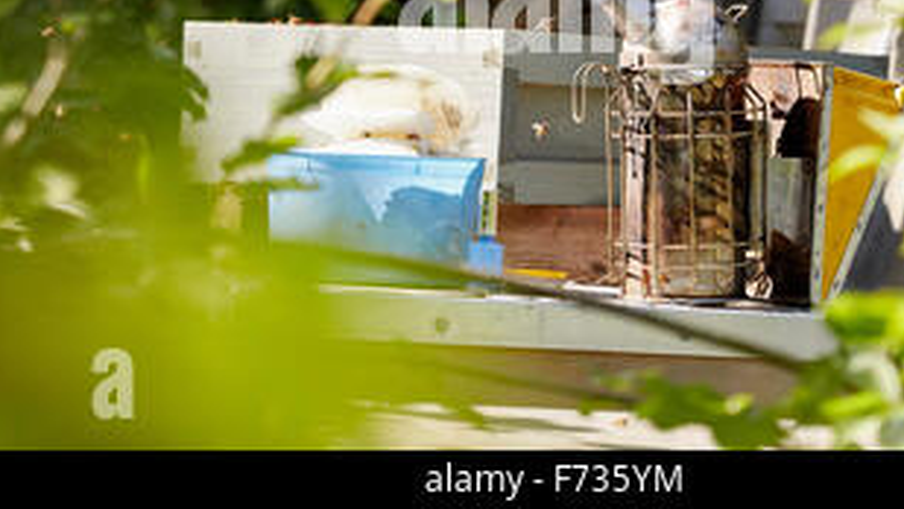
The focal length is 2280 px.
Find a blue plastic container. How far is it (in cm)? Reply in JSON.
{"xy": [378, 209], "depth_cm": 171.8}
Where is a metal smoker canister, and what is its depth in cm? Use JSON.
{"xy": [686, 159], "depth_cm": 177.7}
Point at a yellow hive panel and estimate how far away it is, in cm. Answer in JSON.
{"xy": [846, 138], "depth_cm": 182.0}
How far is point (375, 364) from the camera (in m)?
0.872
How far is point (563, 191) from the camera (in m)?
1.881
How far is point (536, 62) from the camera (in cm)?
186.4
